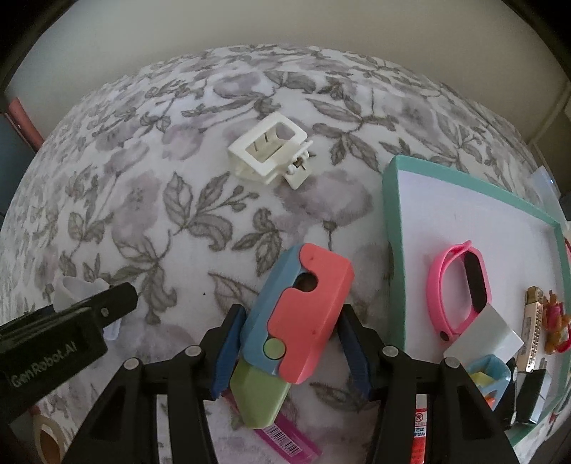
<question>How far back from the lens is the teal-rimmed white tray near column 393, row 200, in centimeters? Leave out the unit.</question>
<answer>12.2</answer>
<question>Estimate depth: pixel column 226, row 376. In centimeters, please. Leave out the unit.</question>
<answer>7.8</answer>
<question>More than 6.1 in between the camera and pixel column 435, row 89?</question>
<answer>Yes</answer>
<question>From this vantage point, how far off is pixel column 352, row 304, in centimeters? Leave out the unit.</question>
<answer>12.4</answer>
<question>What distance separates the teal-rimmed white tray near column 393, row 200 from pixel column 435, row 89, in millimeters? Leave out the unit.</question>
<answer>301</answer>
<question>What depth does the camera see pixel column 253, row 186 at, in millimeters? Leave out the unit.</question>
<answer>154</answer>
